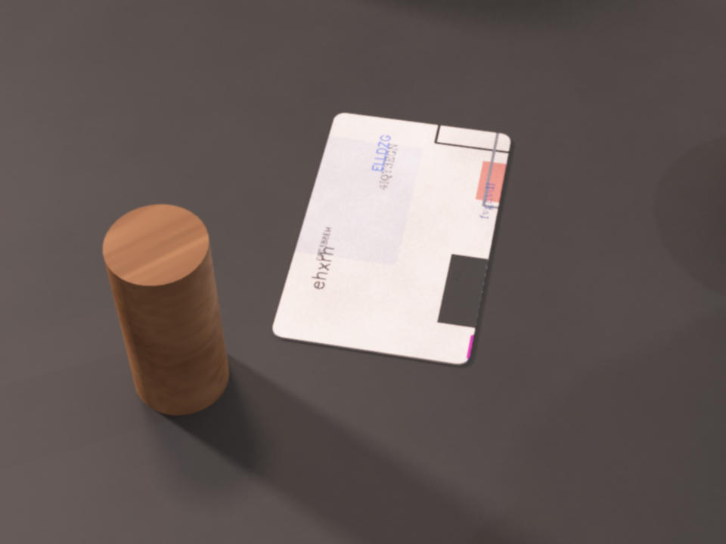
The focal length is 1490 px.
distance camera the card at pixel (395,239)
Answer: Its depth is about 42.3cm.
In this photo, does the cylinder at pixel (168,307) lie less than 68cm from the point the shot was taken from?
Answer: yep
Please tell me the depth of pixel (113,282) as seen from the camera.
Answer: That's 35.2cm.
Which one is more distant from the lens: pixel (457,232) or pixel (339,524)?
Answer: It would be pixel (457,232).
